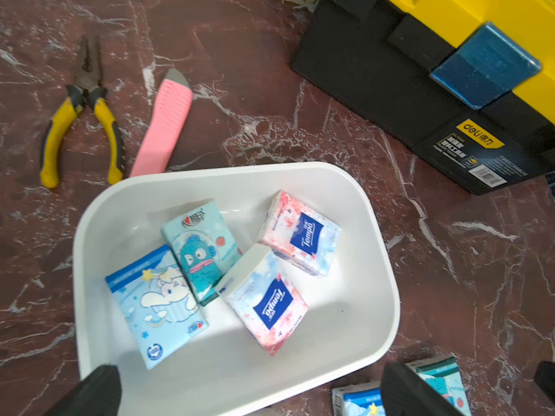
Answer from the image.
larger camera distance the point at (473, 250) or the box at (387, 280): The point at (473, 250)
